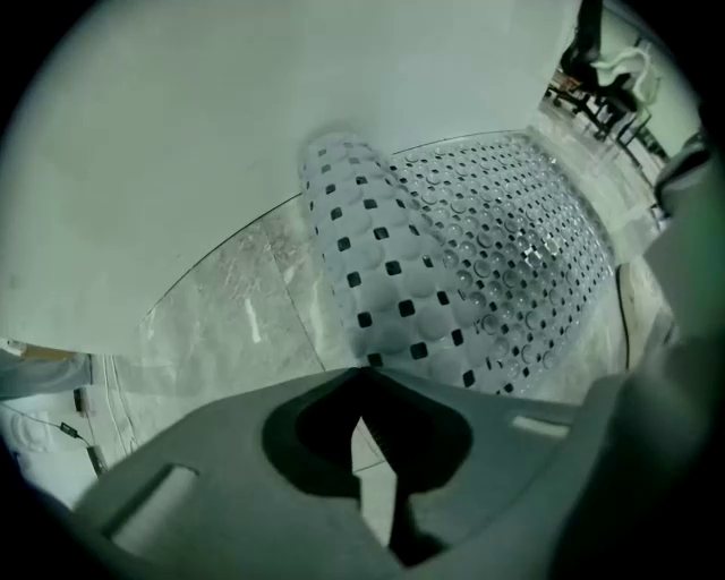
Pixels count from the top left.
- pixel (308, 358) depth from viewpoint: 0.17 metres
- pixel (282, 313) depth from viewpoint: 0.18 metres
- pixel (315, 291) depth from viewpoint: 0.18 metres
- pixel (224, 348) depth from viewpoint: 0.17 metres
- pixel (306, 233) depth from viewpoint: 0.20 metres
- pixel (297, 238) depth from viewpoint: 0.20 metres
